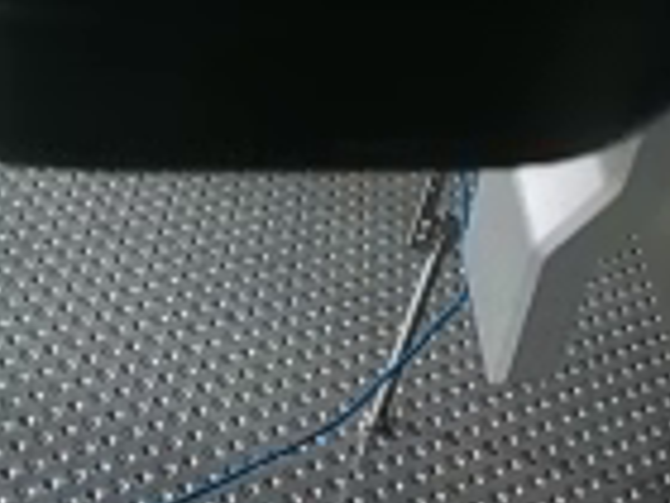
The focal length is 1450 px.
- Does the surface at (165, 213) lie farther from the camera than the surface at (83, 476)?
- Yes
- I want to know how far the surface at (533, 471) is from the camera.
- 74.8 centimeters
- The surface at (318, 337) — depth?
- 80.0 centimeters
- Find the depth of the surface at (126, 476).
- 65.9 centimeters
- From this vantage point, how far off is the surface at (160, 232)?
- 85.0 centimeters
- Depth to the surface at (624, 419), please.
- 81.3 centimeters
